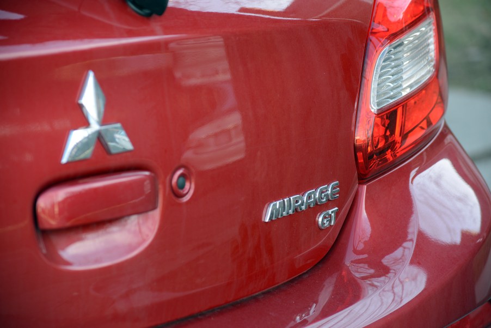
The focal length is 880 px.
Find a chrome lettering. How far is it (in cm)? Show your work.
Location: (304, 203)
Edges: (264, 213), (338, 194)
Size in pixels = √((338 - 264)² + (213 - 194)²) = 76 px
Real size ≈ 8.5 cm
Distance = focal length · real size / size in pixels = 880 · 8.5 / 76 = 98.4 cm
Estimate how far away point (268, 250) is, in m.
0.96
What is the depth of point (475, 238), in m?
1.07
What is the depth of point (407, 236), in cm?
102.8
